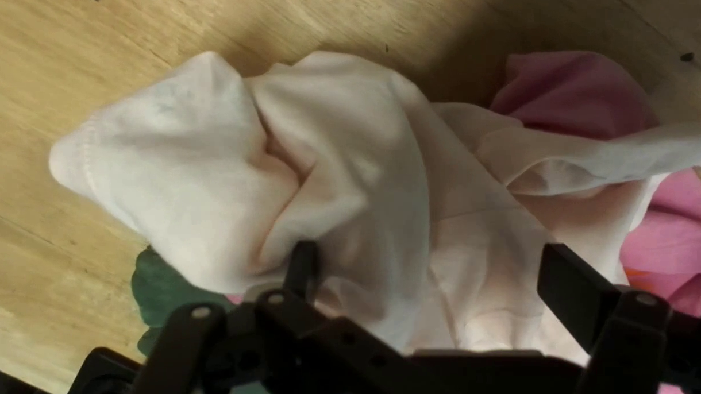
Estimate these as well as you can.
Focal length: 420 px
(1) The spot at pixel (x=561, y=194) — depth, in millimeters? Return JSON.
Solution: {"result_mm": 184}
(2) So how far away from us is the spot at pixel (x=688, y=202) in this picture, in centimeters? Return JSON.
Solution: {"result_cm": 22.1}
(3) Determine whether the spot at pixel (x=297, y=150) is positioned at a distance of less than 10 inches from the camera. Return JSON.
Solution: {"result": true}
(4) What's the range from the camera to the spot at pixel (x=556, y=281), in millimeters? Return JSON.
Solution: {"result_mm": 149}
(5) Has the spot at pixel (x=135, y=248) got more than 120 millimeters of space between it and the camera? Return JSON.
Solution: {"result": true}
